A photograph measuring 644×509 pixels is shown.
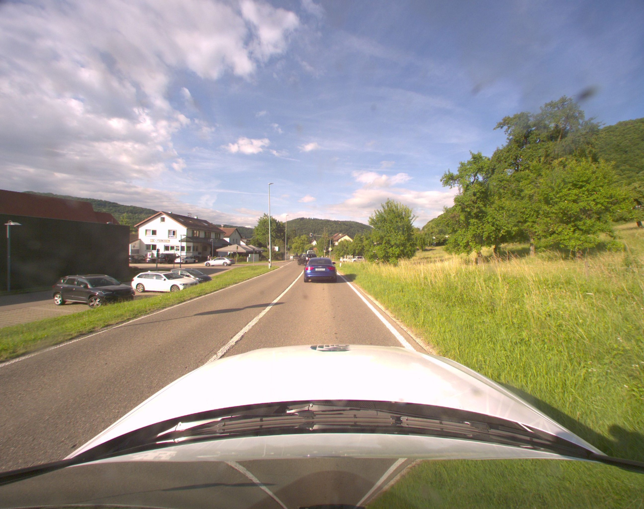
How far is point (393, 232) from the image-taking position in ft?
75.6

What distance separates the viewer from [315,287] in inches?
446

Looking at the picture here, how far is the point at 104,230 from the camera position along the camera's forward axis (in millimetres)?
24134

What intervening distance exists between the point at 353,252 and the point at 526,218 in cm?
3584

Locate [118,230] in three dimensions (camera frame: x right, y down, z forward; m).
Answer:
(-21.90, -2.37, 25.38)

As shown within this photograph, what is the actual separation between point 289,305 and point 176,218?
2110 inches

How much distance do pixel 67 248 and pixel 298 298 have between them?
25636 millimetres

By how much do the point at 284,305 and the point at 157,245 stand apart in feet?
176

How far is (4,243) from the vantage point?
17.7 m

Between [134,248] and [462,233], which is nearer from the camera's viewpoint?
[462,233]

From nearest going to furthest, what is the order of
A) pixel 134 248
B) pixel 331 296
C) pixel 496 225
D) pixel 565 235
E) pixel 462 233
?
pixel 331 296, pixel 565 235, pixel 496 225, pixel 462 233, pixel 134 248

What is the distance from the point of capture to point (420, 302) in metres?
6.52

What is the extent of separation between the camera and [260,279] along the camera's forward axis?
15.4 metres

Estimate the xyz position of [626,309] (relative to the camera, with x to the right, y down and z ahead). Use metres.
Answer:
(5.35, 1.00, 4.29)

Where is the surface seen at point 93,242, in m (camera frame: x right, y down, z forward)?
(-22.49, -0.99, 23.22)

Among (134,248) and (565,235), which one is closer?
(565,235)

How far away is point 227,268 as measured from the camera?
33.8 m

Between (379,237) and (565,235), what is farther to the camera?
(379,237)

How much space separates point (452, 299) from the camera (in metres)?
6.98

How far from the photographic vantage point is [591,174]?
13.6m

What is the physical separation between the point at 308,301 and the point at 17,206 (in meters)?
79.2

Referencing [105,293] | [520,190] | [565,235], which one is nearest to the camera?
[105,293]

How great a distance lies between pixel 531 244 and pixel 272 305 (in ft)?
72.2
